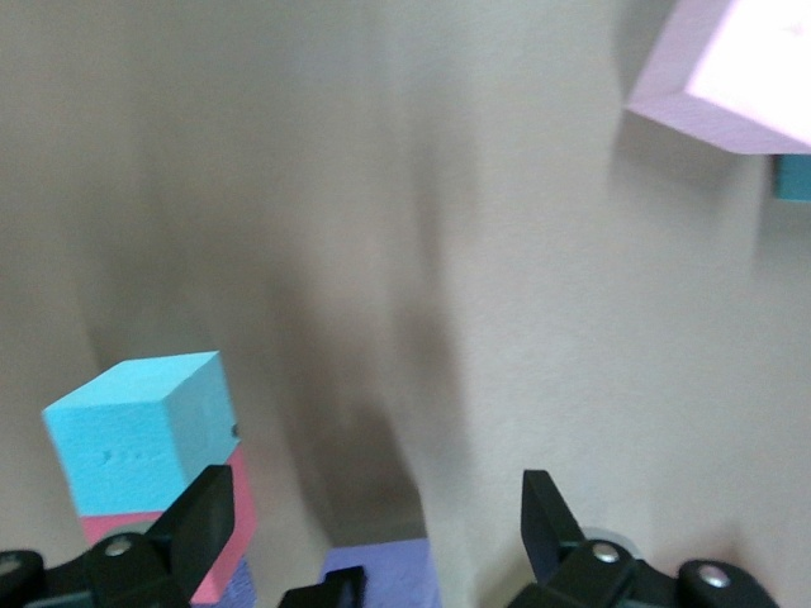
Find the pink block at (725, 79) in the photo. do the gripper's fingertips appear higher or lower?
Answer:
Lower
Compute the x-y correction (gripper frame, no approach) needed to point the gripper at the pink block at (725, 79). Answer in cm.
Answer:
12.3 cm right and 14.3 cm up
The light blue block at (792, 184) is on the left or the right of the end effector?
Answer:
Right
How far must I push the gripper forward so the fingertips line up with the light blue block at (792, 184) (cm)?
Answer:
~7.6 cm
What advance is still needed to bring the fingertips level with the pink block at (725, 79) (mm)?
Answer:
~22 mm
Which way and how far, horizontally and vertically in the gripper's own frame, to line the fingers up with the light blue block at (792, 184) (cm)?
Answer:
19.1 cm right and 11.5 cm up
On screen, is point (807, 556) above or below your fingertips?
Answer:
Below
